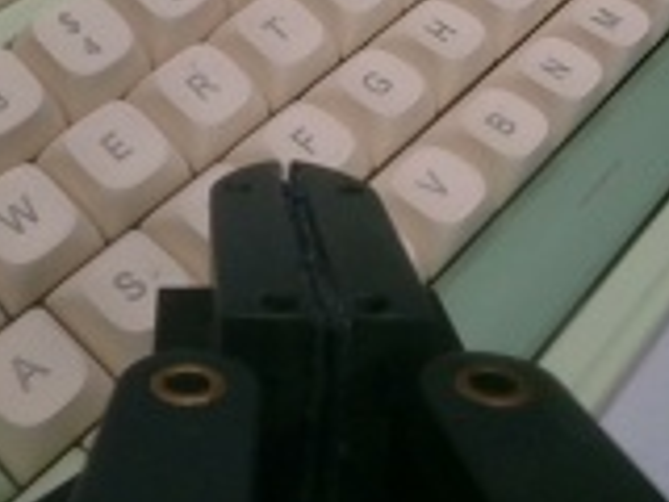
Give me the range from the camera to pixel 432,257. (Unit: mm) Roughly is fine. Around 141 mm
Give me the range from the camera to pixel 81,198. (Unit: mm) Roughly is fine. Around 131 mm
Give me the range from the camera to pixel 294,64. (Unit: mm) Roughly is fine. Around 153 mm
Give me the range from the camera to pixel 574,453. (Unit: mm) Roughly is fine. Around 65 mm
Give me the range from the camera to pixel 533,299. (Unit: mm) Roughly is fine. Around 143 mm
